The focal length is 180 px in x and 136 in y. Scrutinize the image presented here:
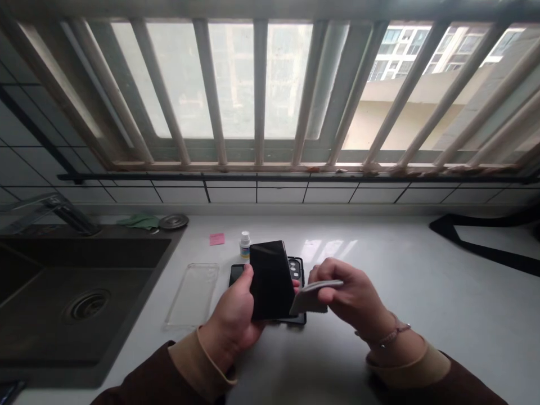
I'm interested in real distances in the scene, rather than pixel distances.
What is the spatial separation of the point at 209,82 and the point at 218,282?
555mm

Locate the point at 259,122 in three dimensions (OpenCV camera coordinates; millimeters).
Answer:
(-25, -244, 414)

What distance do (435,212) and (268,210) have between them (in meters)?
0.547

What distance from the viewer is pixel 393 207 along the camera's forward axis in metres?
0.607

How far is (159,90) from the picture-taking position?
14.10 inches

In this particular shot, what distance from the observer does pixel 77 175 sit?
46.3cm

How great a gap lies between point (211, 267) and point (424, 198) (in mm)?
706

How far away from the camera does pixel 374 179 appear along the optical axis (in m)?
0.538

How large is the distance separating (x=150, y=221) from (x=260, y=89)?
536 millimetres

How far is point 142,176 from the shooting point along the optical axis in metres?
0.481

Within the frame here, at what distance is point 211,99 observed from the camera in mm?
379

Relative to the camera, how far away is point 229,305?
25.2cm

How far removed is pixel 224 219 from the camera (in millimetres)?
583

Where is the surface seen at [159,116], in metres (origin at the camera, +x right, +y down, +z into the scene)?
(-3.320, -3.436, 5.203)

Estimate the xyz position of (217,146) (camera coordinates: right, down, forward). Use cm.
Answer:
(-13.4, -18.7, 45.0)

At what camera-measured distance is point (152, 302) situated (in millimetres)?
332

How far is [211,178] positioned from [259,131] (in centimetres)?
20.6

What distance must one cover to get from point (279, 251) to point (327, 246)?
0.224m
